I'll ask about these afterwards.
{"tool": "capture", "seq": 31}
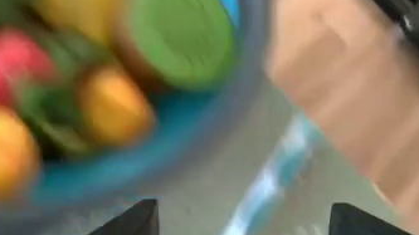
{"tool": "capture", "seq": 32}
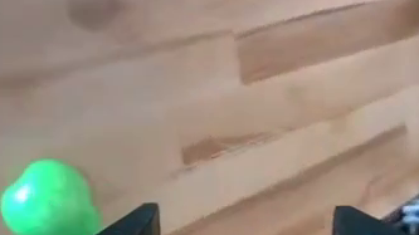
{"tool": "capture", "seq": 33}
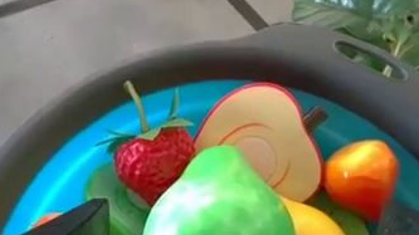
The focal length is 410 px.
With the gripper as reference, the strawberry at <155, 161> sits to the left.
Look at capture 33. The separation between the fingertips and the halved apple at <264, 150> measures 6.5 cm.
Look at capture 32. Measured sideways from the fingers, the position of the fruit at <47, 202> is 9.8 cm to the left.
